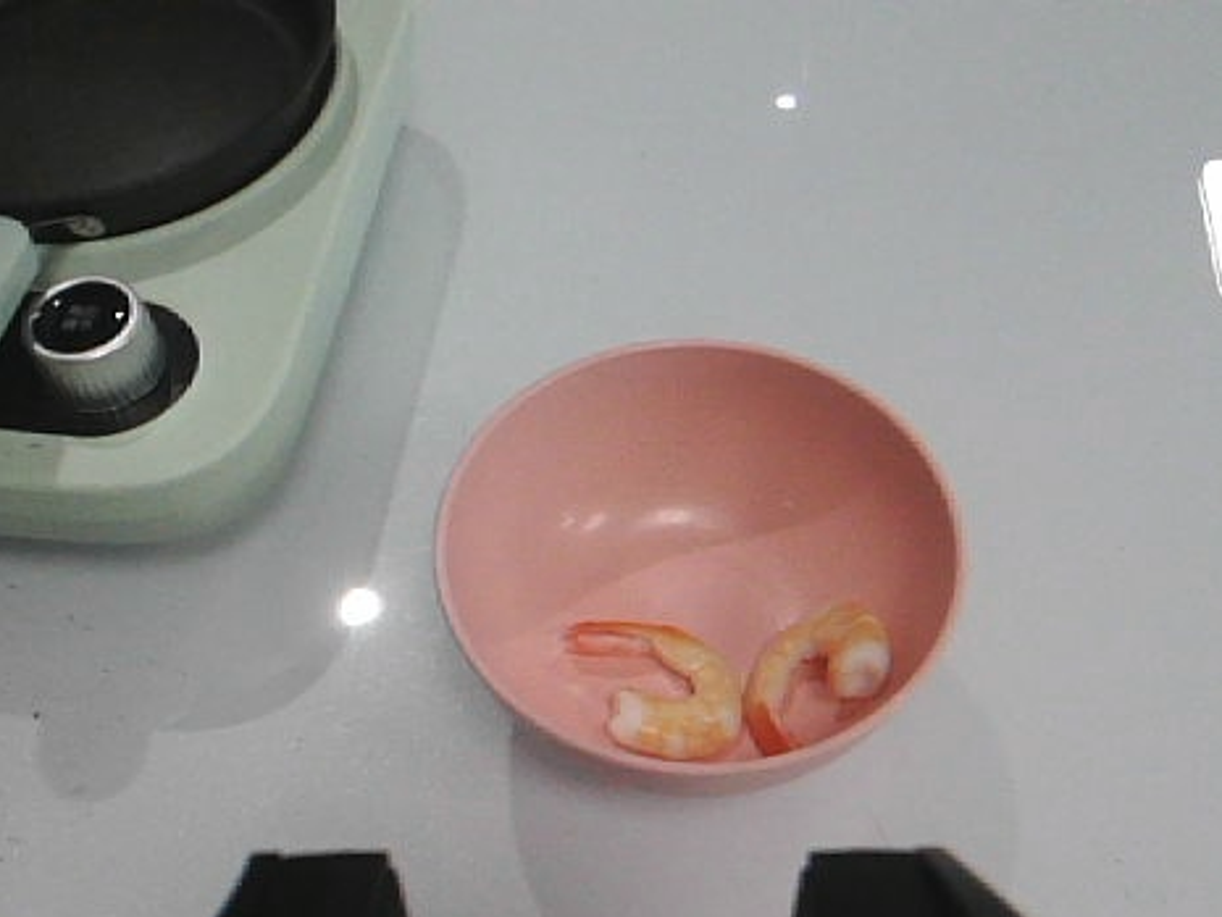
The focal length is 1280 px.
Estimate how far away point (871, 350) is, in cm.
43.3
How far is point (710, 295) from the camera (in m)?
0.450
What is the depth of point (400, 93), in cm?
43.8
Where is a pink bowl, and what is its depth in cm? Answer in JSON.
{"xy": [716, 487], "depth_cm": 37.9}
